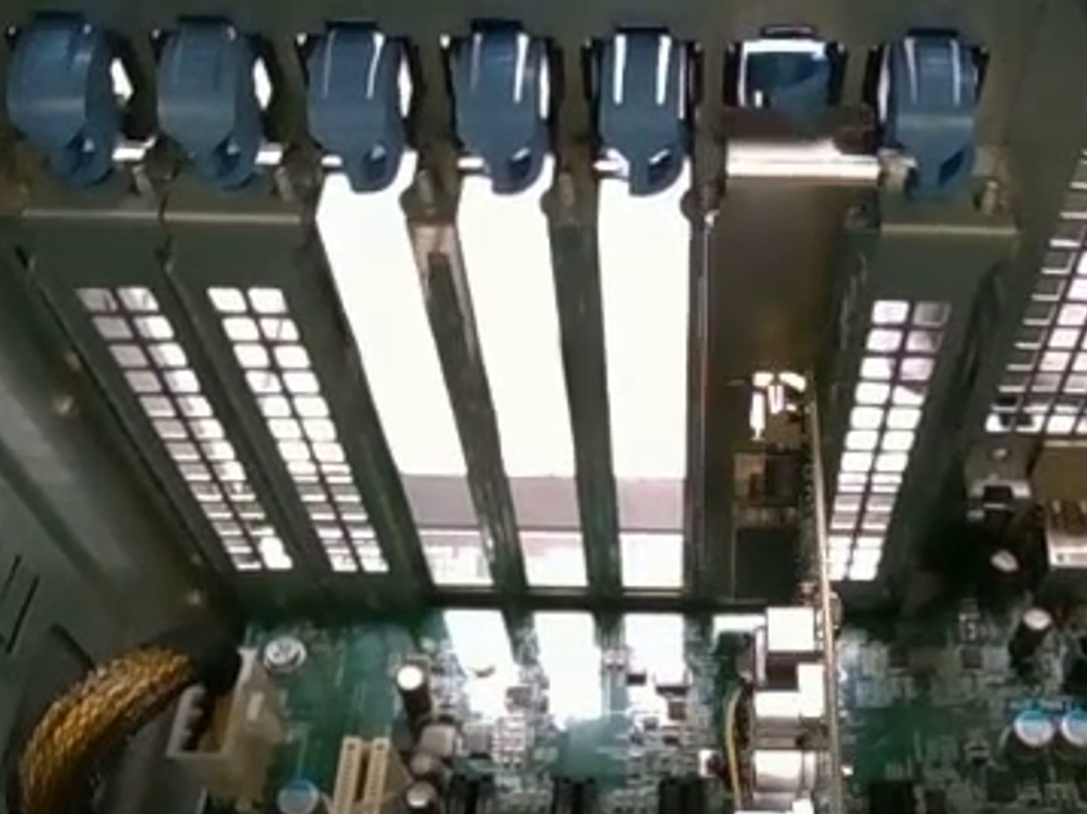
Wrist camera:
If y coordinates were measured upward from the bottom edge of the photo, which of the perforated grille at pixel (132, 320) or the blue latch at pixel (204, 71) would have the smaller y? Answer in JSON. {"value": "the perforated grille"}
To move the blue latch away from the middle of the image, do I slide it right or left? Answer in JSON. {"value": "left"}
